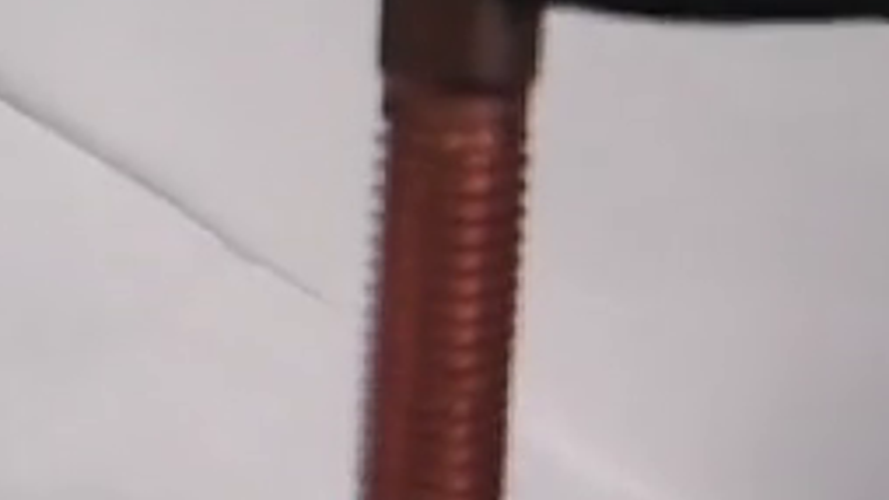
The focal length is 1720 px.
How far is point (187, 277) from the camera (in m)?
0.741
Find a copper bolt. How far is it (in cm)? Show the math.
Pixel: (460, 43)
Edges: (387, 72), (533, 77)
Size in the image = √((533 - 387)² + (77 - 72)²) = 146 px
Actual size ≈ 1.1 cm
Distance = focal length × actual size / size in the image = 1720 × 1.1 / 146 = 13.0 cm
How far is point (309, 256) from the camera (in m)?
0.751
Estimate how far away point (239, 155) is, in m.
0.742
